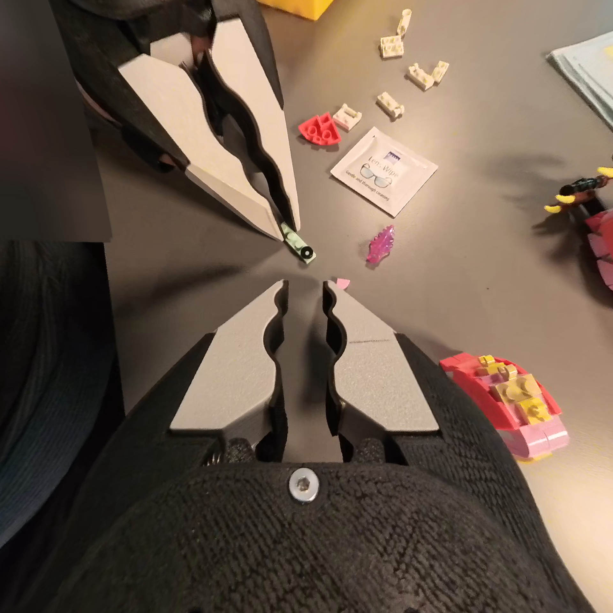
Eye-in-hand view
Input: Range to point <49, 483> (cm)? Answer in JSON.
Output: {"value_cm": 19.7}
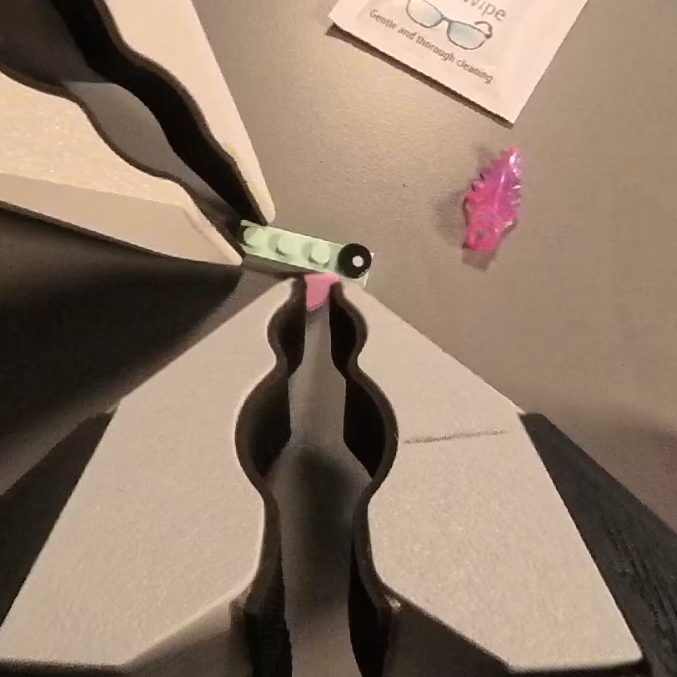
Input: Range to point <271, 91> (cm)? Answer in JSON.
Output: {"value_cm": 17.1}
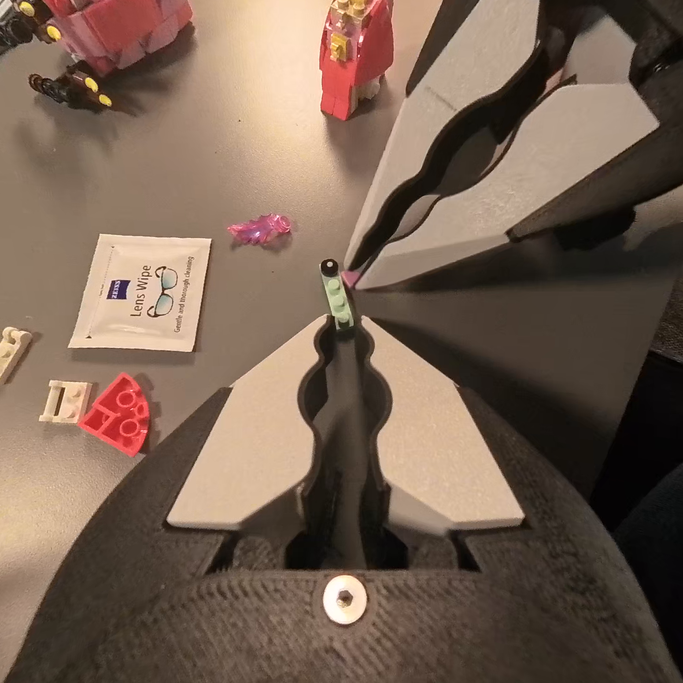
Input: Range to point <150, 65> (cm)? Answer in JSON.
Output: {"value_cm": 20.2}
